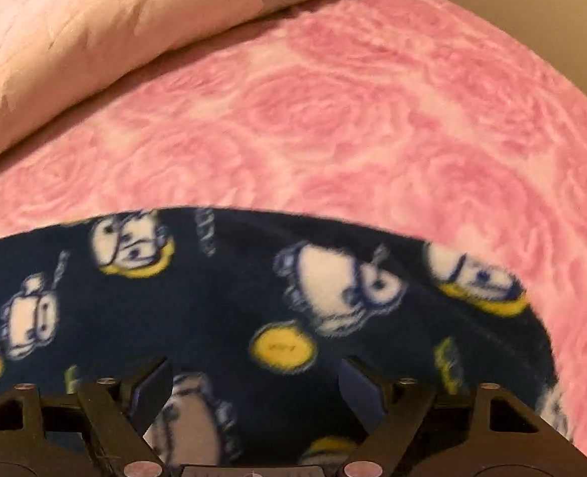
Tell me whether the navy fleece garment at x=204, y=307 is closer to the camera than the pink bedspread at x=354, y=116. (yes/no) Yes
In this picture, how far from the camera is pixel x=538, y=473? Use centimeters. Approx. 4.8 centimetres
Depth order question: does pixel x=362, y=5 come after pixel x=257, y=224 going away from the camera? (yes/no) Yes
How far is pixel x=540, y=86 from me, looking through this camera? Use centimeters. Approx. 28.6 centimetres
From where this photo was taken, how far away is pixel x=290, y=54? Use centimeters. Approx. 31.9 centimetres
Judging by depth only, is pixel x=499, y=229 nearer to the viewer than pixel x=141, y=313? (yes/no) No
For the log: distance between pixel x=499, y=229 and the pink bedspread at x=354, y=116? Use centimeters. Approx. 13.0 centimetres
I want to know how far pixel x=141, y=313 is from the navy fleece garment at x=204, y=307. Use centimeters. Approx. 3.3 centimetres
